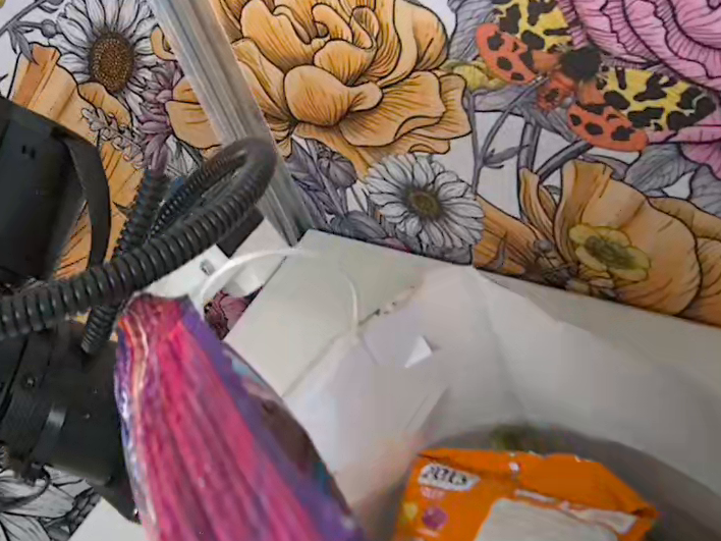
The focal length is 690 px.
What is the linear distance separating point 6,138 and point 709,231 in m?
0.490

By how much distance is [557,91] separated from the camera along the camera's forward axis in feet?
1.751

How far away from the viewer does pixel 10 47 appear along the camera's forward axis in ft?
1.701

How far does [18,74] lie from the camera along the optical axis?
0.528m

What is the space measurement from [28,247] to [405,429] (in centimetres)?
22.3

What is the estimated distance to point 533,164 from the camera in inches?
23.48

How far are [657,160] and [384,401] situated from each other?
283 mm

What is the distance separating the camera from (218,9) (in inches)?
25.29

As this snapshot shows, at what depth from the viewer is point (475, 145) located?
2.002 feet

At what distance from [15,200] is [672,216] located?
0.475m

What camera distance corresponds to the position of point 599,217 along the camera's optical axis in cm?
60.1

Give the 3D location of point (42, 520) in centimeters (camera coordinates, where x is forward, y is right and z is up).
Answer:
(64.0, -31.4, -23.3)

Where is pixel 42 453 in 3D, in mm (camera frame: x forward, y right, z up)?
(263, -130, -71)

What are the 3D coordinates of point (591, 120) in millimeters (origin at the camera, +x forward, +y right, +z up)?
(537, 154, 100)

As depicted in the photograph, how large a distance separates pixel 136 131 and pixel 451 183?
0.301 metres

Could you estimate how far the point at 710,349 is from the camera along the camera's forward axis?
1.970 feet

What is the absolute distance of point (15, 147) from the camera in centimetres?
24.1
